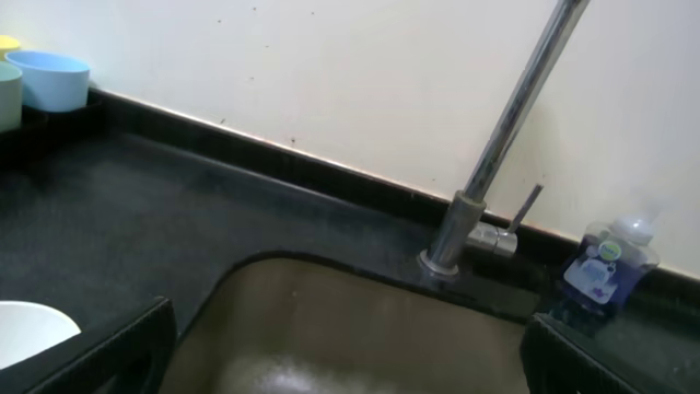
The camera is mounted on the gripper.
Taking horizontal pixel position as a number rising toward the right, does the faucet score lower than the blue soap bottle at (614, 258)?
yes

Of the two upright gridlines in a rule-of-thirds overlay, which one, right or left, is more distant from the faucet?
left

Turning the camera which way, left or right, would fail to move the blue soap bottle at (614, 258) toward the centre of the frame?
left

